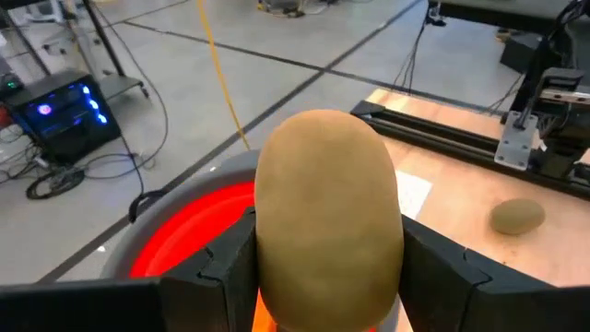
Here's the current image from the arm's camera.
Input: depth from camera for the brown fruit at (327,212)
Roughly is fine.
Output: I'd say 8 cm.
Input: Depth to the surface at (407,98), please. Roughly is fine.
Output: That's 76 cm.
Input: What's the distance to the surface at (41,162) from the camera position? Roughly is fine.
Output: About 209 cm from the camera.
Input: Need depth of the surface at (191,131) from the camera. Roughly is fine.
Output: 230 cm.
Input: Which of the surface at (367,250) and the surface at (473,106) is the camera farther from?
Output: The farther one is the surface at (473,106).
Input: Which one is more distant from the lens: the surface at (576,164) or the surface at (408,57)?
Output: That would be the surface at (408,57).
